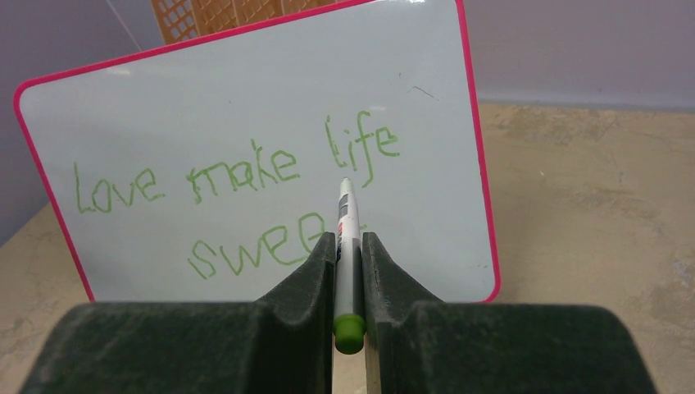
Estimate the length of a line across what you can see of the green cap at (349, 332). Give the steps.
Actual size ≈ 1.0 cm
Edge pixels: (349, 314), (349, 354)
Apparent size = 354 - 314 = 40 px
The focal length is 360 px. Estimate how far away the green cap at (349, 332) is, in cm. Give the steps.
Depth = focal length * actual size / apparent size = 360 * 1.0 / 40 = 9.0 cm
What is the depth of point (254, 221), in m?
0.341
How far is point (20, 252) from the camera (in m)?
0.580
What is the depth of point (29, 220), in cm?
64.6
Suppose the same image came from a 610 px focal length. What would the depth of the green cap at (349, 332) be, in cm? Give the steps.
Depth = focal length * actual size / apparent size = 610 * 1.0 / 40 = 15.2 cm
